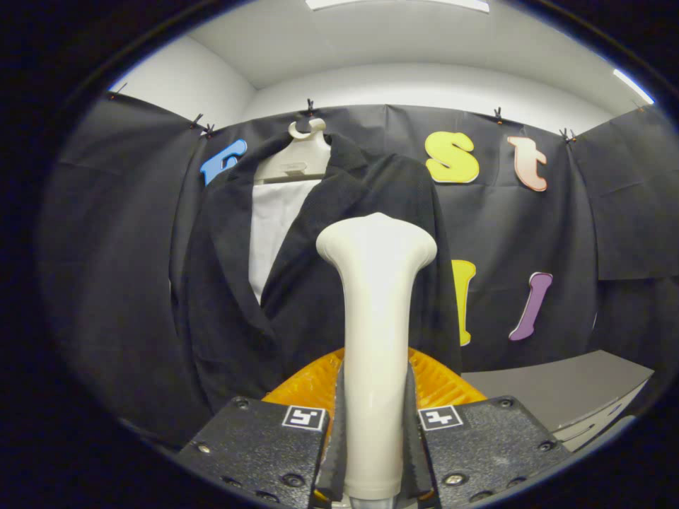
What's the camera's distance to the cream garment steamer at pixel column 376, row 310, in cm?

11

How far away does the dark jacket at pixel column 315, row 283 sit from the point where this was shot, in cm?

26

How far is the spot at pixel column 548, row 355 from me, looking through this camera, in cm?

52

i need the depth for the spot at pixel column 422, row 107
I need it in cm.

70

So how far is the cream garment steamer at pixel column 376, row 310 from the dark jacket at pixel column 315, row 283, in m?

0.16

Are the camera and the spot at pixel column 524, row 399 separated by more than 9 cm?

yes

